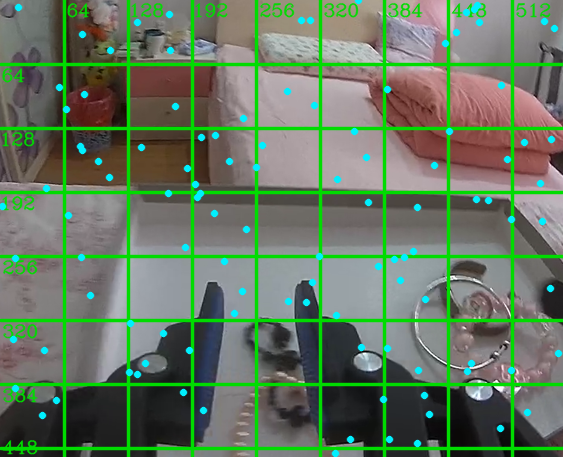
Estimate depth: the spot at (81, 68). 5.3 ft
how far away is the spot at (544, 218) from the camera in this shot 1.2 ft
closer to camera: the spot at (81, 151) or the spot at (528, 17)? the spot at (81, 151)
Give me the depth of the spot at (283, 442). 0.5 ft
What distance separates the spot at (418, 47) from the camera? 6.2 ft
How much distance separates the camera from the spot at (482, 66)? 7.5 ft
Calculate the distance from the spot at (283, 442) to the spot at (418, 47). 7.4 ft
